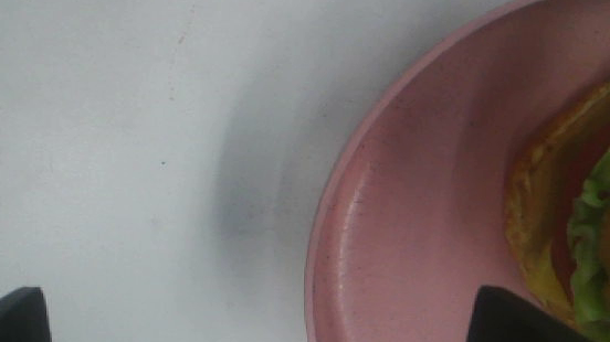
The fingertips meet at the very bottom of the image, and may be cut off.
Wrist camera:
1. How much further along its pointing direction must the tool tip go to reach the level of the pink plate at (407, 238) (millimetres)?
98 millimeters
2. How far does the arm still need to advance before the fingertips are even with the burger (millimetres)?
69 millimeters
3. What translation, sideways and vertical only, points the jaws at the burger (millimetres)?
101 millimeters right, then 4 millimeters up
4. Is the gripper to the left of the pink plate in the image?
yes
